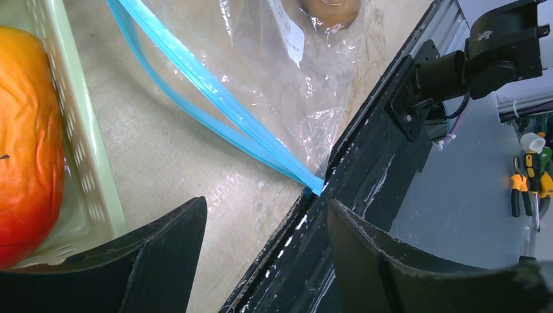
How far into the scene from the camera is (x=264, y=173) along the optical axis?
10.11 inches

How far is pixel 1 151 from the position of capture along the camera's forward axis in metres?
0.118

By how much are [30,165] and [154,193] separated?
81mm

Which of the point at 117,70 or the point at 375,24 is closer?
the point at 117,70

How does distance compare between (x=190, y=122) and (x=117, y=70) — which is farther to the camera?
(x=190, y=122)

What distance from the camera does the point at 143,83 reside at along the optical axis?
205 mm

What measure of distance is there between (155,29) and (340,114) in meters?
0.224

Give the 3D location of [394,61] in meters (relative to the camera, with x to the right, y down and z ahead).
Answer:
(0.171, -0.143, 0.416)

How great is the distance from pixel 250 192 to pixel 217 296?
0.280ft

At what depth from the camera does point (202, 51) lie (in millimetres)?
235

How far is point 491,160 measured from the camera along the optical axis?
22.41 inches

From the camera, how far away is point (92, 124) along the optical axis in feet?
0.368

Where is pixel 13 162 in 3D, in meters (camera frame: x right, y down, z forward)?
(-0.116, 0.002, 0.121)

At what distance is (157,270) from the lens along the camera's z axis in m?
0.088

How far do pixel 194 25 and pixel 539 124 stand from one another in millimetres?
972

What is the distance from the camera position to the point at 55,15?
10.9cm

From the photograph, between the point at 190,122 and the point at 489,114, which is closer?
the point at 190,122
